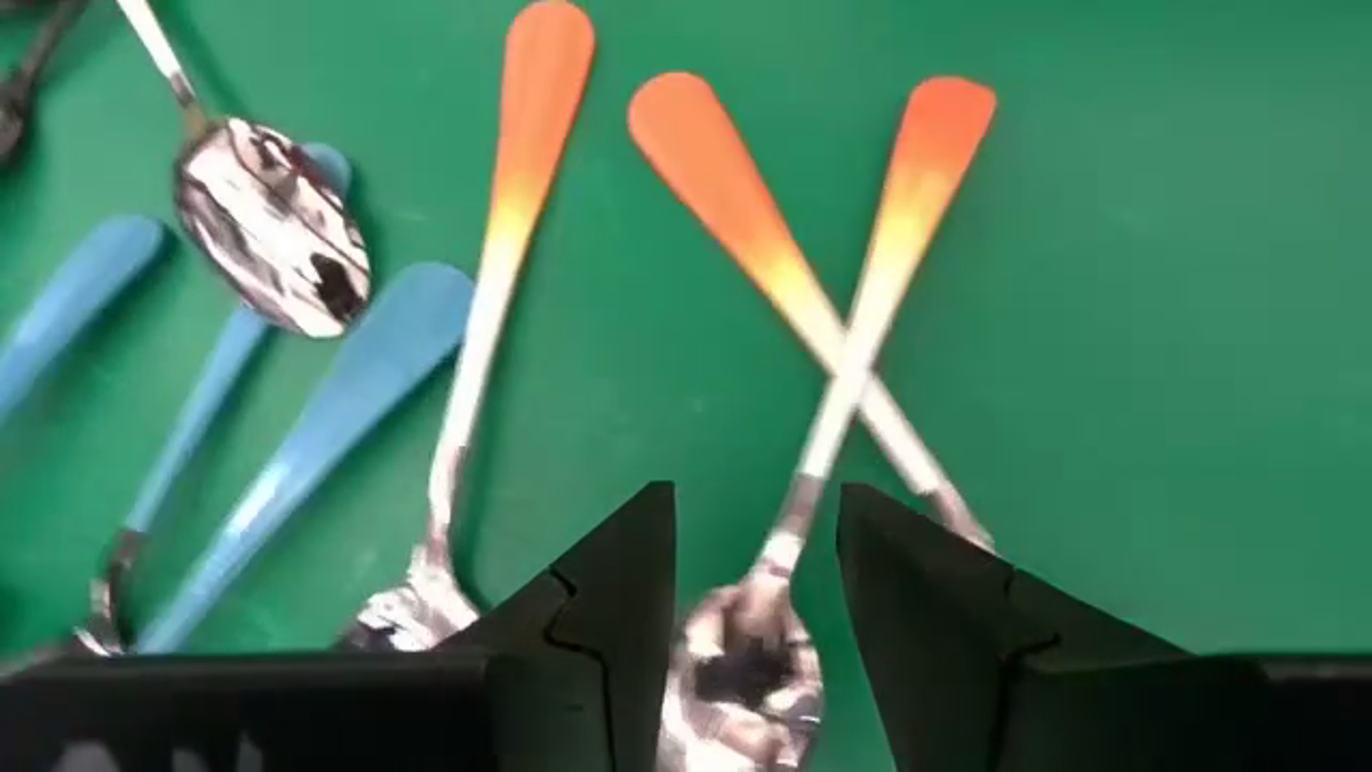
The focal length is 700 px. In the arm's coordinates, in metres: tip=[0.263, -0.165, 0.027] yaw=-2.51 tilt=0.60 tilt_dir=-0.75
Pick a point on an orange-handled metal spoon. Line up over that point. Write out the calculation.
Orange-handled metal spoon: at (837, 432)
Going straight down, the gripper lands at: (763, 523)
Gap right in the picture ≈ 0.016 m
Gap up in the picture ≈ 0.018 m
Picture right, in the arm's axes = (cos(yaw), sin(yaw)) = (cos(-2.51), sin(-2.51)) = (-0.807, -0.590)
Picture up, in the arm's axes = (-sin(yaw), cos(yaw)) = (0.590, -0.807)
Move = gap right * picture right + gap up * picture up = 0.016 * (-0.807, -0.590) + 0.018 * (0.590, -0.807) = (-0.002, -0.024) m
New position = tip + move = (0.263, -0.165) + (-0.002, -0.024) = (0.261, -0.189) m
Length of the move = sqrt((-0.002)^2 + (-0.024)^2) = 0.024 m
Lined up before moving (within 0.02 m)? 0.024 >= 0.02, so no
